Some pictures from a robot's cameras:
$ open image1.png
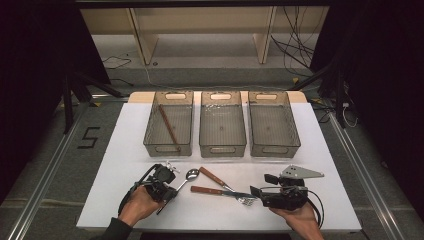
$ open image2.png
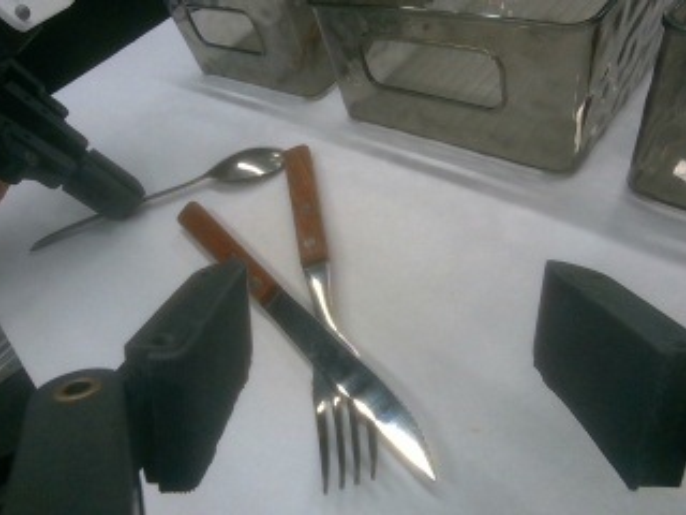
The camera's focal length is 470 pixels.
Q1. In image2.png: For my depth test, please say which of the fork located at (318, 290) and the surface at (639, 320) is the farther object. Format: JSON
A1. {"result": "fork located at (318, 290)"}

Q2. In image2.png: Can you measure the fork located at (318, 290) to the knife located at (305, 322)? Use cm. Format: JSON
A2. {"result_cm": 1.7}

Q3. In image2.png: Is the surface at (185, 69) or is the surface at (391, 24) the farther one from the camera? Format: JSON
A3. {"result": "surface at (185, 69)"}

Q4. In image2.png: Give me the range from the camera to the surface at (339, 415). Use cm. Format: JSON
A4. {"result_cm": 18.0}

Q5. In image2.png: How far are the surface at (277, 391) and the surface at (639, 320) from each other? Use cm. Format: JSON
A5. {"result_cm": 15.2}

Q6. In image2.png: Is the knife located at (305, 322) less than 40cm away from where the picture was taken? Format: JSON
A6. {"result": true}

